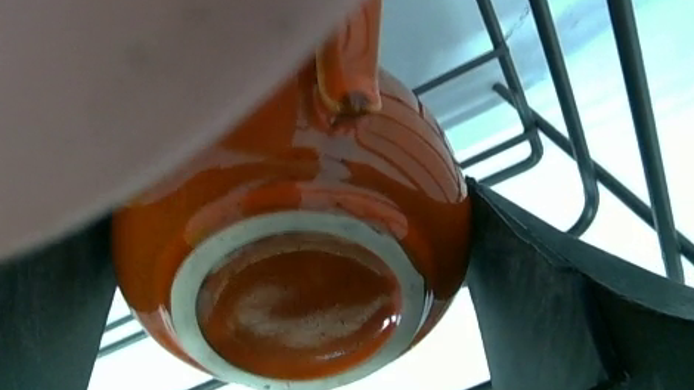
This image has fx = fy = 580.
I'd like the distance from the camera to the mug. Measure in centimeters.
About 10.7cm from the camera.
width of the mug? Measure in centimeters.
Maybe 7.1cm.
